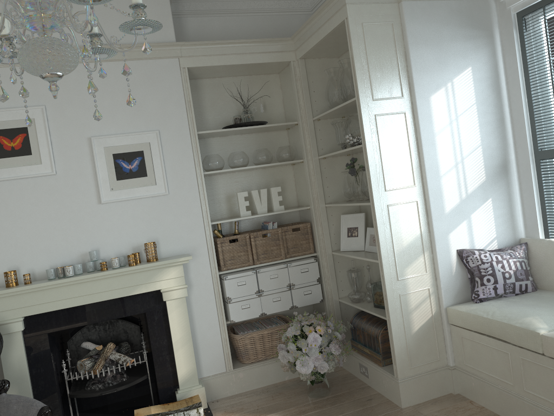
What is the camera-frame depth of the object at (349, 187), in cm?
401.8
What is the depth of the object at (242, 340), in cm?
408.3
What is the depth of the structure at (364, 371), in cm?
369.3
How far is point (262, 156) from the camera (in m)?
4.071
